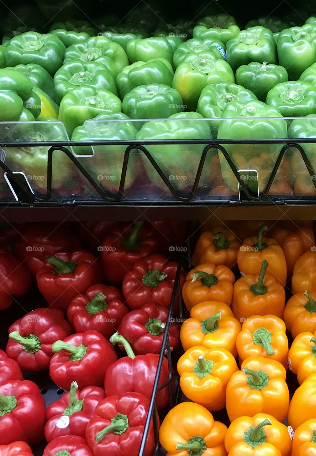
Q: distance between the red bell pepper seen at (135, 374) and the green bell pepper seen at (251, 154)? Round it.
about 34 centimeters
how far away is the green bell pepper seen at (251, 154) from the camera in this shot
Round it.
about 80 centimeters
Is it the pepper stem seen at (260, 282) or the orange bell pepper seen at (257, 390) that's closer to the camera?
the orange bell pepper
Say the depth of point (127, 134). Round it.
about 84 centimeters
